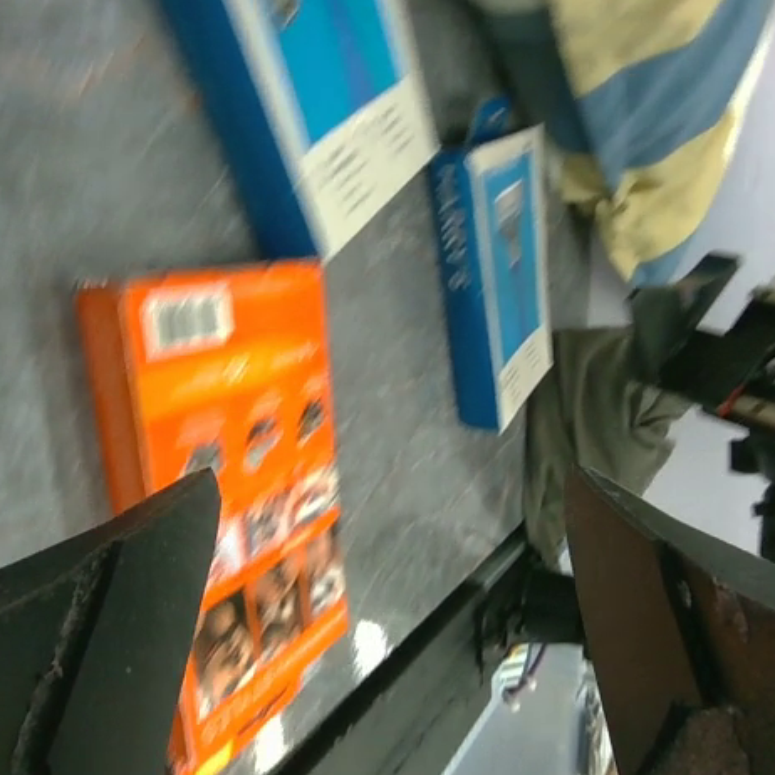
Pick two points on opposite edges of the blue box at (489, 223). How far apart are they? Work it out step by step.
Actual size: about 21.2 cm
Edge pixels: (485, 105), (498, 430)
Size in pixels = sqrt((498 - 485)^2 + (430 - 105)^2) = 325 px
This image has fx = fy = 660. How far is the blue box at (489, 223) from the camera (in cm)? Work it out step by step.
Distance = focal length * actual size / size in pixels = 660 * 21.2 / 325 = 43.1 cm
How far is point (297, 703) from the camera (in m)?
0.33
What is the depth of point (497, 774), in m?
0.61
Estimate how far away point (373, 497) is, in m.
0.38
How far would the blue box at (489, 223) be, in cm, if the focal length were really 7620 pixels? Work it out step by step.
Distance = focal length * actual size / size in pixels = 7620 * 21.2 / 325 = 497.1 cm
